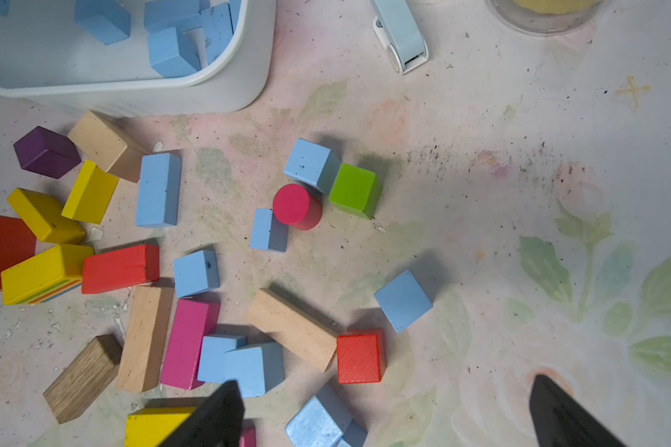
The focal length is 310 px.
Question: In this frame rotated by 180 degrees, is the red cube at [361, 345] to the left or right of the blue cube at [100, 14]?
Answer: left

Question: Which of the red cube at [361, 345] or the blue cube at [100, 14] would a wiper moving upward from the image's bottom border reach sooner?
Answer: the red cube

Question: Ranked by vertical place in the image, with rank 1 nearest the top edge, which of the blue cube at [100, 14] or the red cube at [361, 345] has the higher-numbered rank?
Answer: the red cube

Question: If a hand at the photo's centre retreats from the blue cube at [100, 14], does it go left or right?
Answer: right

